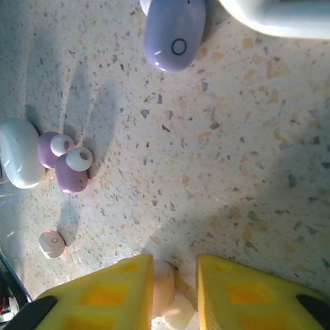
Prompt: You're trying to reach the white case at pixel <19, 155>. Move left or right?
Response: left

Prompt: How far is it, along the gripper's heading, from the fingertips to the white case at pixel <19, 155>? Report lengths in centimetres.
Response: approximately 8.8 cm

